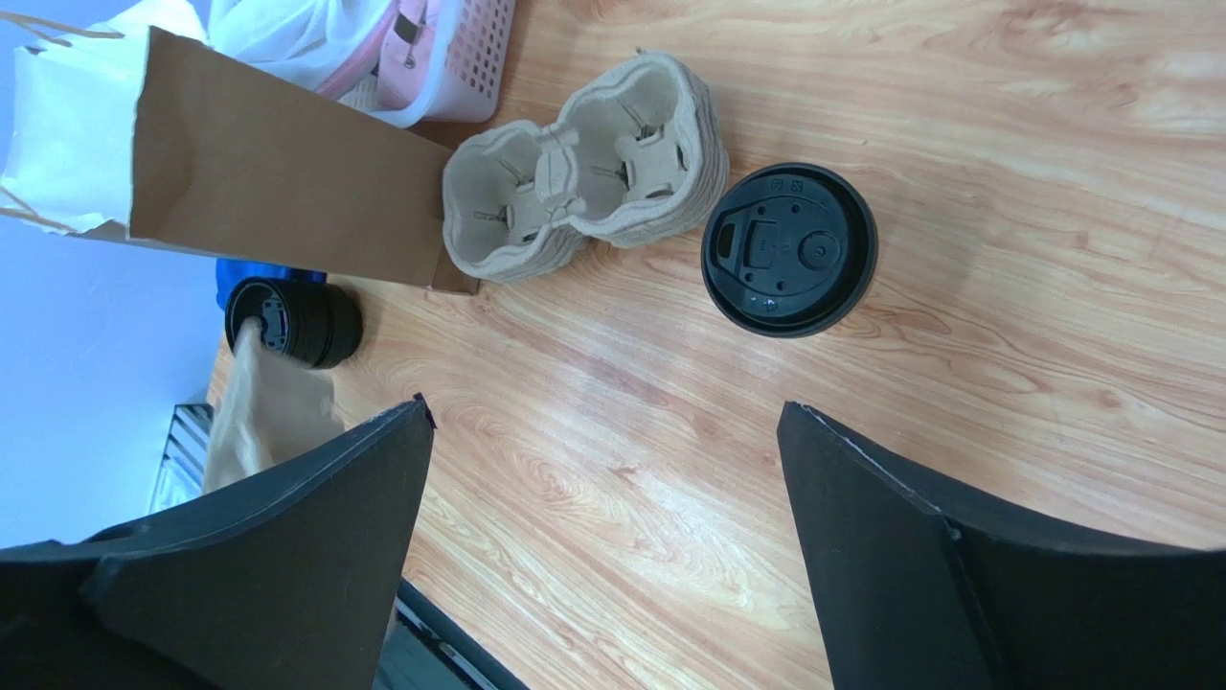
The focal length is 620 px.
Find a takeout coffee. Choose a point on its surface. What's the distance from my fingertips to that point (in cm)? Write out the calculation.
Where the fingertips would meet: at (602, 414), depth ≈ 14.9 cm
Takeout coffee: at (787, 249), depth ≈ 30.2 cm
Ahead = object depth − fingertip depth = 30.2 − 14.9 = 15.3 cm
Right of the fingertips ≈ 9.0 cm
Down from the fingertips ≈ -6.3 cm
Straight-line distance = √(ahead² + right² + down²) = √(15.3² + 9.0² + (-6.3)²) = 18.8 cm
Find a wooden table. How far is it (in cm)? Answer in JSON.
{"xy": [690, 474], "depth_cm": 43.6}
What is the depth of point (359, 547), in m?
0.107
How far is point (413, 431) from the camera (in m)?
0.137
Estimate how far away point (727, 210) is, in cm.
31.5
